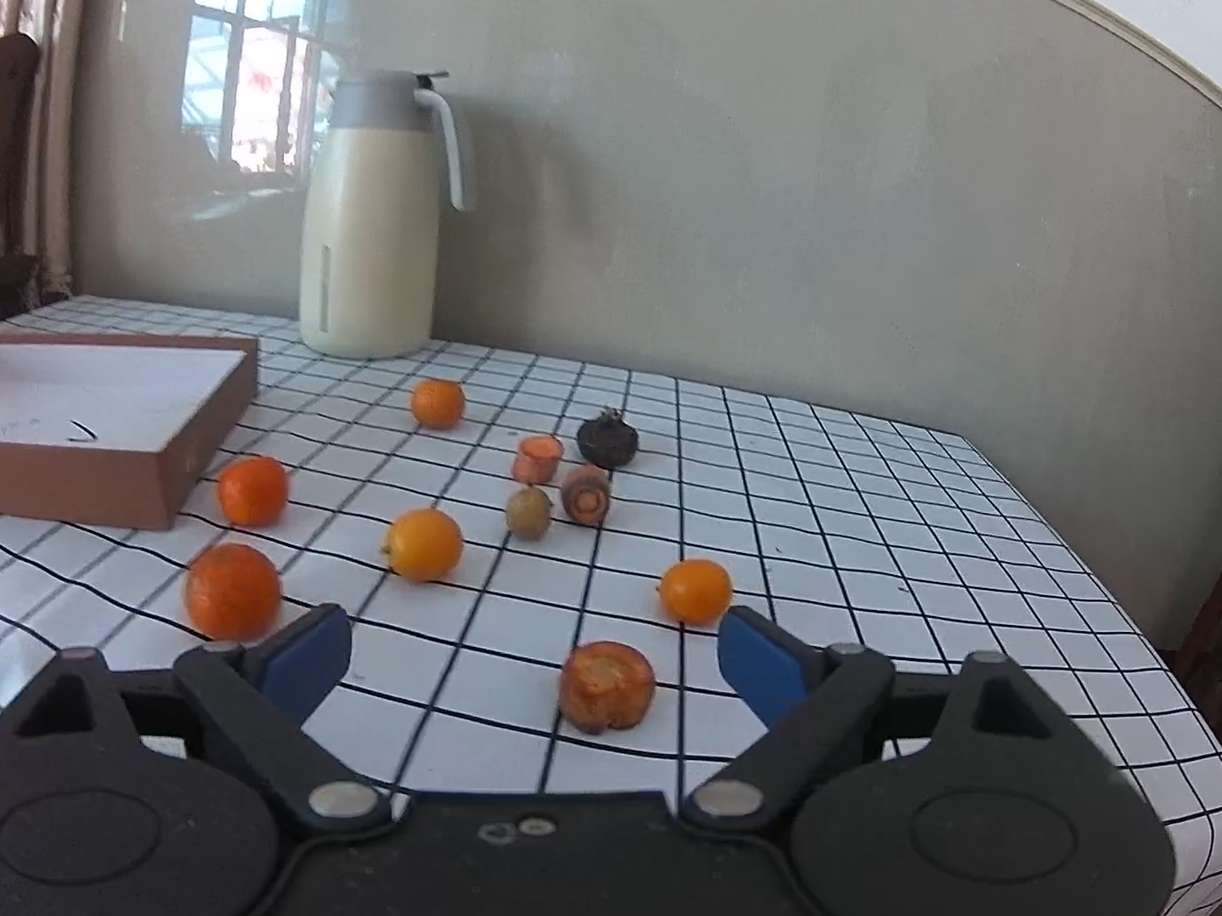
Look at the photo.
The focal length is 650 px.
Of the two, the carrot chunk and the dark round fruit at pixel [607, 438], which is closest to the camera? Answer: the carrot chunk
How much distance separates the camera from the small brown-green fruit at pixel [529, 513]? No need to be exact. Answer: ~34 cm
1.8 cm: is the carrot chunk wider than that? Answer: yes
What's the range from the camera to the table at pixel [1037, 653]? No need to be exact. Answer: ~28 cm
